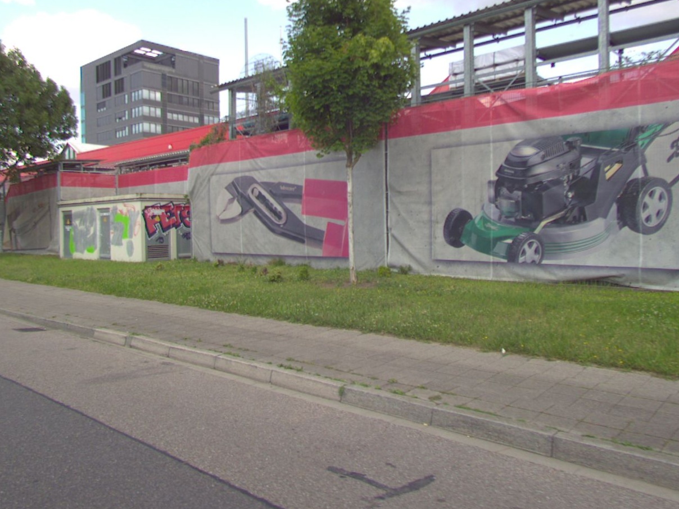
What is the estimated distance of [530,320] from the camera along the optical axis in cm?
821

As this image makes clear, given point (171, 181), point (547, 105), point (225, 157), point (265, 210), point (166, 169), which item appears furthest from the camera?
point (166, 169)

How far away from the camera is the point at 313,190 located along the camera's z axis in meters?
15.6

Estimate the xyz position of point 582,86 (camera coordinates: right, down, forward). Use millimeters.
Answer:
(4682, -3158, 10892)

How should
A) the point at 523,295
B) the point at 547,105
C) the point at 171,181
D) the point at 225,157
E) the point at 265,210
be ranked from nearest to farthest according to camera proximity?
the point at 523,295
the point at 547,105
the point at 265,210
the point at 225,157
the point at 171,181

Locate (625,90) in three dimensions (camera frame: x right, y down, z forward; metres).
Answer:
(5.30, -2.96, 10.47)

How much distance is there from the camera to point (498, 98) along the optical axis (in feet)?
39.6

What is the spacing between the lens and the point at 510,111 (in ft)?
39.2

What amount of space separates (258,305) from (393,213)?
16.8 feet

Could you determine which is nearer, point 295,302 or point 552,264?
point 295,302

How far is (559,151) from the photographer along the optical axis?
1131cm

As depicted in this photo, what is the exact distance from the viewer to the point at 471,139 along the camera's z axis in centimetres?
1252

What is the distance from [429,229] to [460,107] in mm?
2834

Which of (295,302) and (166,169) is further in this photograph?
(166,169)

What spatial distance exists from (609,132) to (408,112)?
4563 millimetres

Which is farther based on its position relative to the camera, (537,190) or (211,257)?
(211,257)

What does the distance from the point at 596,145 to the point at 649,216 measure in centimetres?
160

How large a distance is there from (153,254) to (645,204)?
17896mm

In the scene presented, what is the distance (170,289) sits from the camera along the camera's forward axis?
42.7 feet

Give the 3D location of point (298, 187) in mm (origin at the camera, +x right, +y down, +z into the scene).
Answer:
(-1183, -1881, 15943)

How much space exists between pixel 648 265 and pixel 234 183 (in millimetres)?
11923

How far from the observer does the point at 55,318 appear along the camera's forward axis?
10.7 m

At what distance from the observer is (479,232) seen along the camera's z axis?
1258 centimetres
